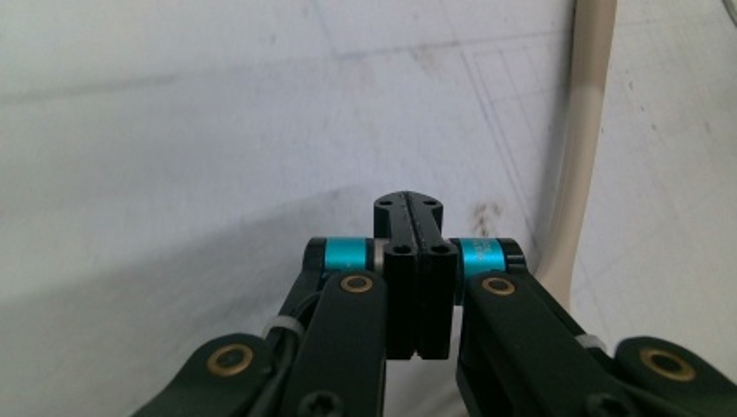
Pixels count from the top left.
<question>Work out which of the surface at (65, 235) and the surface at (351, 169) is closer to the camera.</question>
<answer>The surface at (65, 235).</answer>
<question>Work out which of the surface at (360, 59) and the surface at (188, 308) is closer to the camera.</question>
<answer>The surface at (188, 308).</answer>
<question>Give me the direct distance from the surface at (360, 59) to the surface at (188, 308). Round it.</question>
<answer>10 cm.</answer>
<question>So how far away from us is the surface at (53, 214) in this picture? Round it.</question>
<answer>9 cm.</answer>
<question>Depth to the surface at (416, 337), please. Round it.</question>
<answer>8 cm.</answer>
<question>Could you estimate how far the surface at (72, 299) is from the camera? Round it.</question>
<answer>9 cm.</answer>
